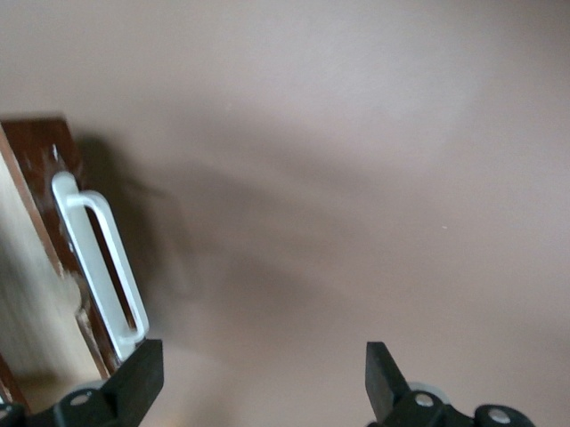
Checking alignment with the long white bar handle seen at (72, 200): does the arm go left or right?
From what I can see, left.
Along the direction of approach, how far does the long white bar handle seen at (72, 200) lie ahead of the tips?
Approximately 0.183 meters.
